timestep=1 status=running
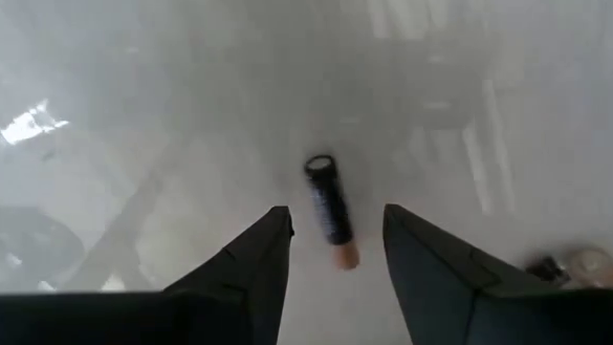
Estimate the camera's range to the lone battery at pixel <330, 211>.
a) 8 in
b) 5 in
b)

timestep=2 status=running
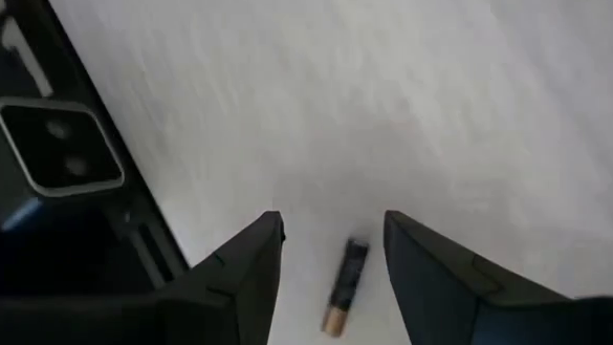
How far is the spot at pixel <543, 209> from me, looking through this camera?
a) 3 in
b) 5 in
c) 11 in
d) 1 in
b)

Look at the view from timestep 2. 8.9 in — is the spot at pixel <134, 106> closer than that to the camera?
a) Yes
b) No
a)

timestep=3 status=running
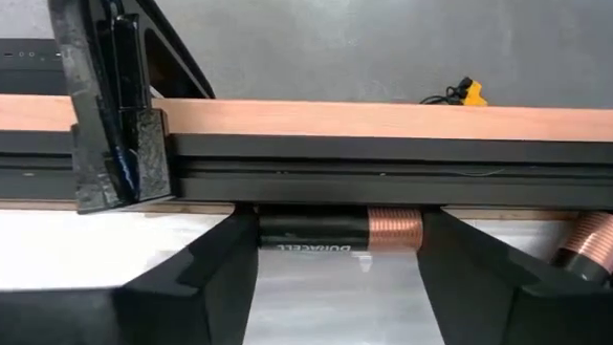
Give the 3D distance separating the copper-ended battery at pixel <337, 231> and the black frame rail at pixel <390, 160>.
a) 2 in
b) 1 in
b)

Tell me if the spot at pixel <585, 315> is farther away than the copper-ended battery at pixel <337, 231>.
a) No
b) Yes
a)

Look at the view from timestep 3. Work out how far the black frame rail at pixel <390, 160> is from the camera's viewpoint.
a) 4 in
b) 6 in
a)

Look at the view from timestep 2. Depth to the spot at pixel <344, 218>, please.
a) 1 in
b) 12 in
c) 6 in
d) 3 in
c)

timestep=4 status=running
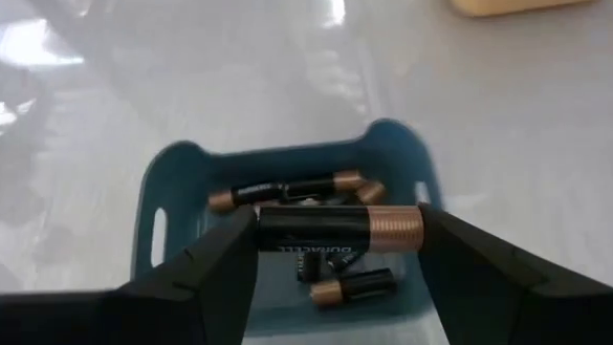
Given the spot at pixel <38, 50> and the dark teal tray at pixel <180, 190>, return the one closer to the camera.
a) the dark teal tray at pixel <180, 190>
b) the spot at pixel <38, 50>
a)

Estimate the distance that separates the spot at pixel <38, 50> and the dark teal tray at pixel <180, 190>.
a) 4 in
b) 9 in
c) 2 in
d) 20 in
b)

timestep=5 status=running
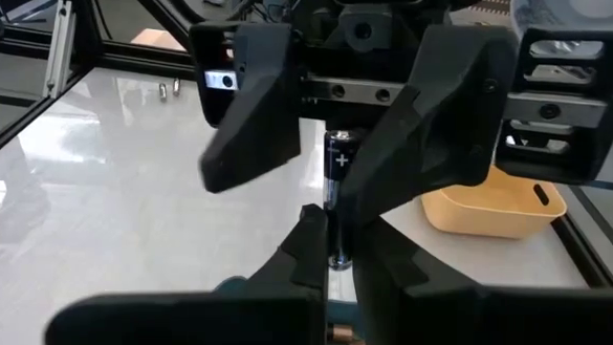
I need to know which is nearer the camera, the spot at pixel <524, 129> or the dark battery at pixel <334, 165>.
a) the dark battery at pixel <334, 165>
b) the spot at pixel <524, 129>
a)

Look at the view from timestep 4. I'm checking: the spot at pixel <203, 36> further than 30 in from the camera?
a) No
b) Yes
a)

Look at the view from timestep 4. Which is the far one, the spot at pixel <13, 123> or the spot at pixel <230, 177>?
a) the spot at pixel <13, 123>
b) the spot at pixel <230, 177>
a)

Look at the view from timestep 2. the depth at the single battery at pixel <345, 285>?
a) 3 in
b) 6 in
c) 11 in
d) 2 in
b)

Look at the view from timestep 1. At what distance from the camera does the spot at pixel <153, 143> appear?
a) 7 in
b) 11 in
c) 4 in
c)

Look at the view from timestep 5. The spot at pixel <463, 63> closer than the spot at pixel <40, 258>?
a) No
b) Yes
b)

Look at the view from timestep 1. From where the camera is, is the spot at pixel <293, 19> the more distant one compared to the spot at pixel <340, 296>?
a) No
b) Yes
a)

